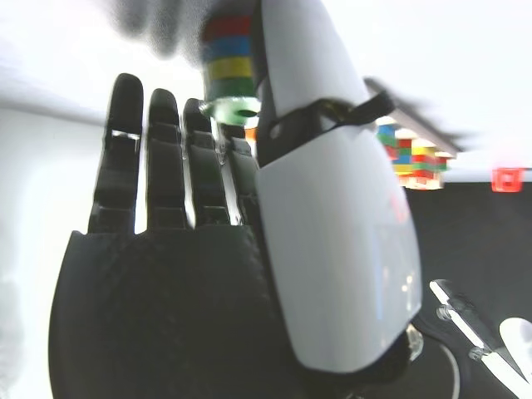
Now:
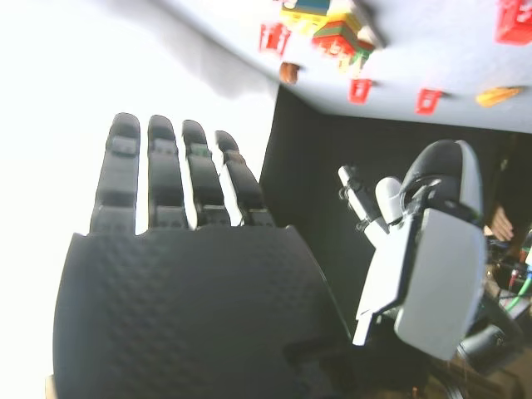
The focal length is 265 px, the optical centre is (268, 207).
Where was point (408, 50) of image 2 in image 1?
[492, 151]
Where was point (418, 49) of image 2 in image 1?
[505, 150]
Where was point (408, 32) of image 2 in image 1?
[496, 143]
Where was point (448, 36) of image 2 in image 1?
out of view
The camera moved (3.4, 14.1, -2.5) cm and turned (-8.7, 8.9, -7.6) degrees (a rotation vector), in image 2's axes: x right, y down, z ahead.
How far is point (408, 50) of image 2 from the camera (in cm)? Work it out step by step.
Match in image 1: (492, 151)
Lens distortion: too large to triangulate
Depth ≈ 36.7 cm
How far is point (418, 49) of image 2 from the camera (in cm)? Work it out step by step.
Match in image 1: (505, 150)
Lens distortion: too large to triangulate
Depth ≈ 36.0 cm
